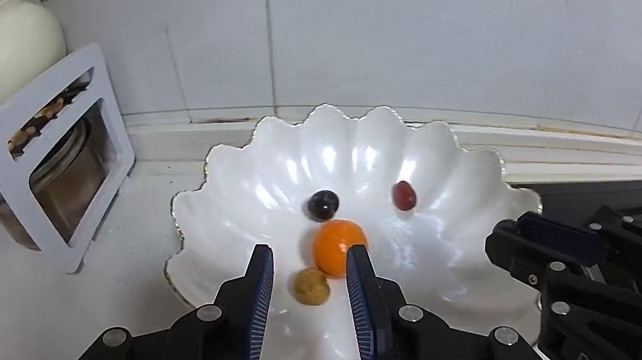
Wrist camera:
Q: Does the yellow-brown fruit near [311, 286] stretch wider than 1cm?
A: Yes
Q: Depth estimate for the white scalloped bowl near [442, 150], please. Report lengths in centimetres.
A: 30.1cm
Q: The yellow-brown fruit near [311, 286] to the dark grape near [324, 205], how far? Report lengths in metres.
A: 0.084m
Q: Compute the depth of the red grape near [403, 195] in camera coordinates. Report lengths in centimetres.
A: 29.7cm
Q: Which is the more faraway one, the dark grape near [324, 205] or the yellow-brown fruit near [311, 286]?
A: The dark grape
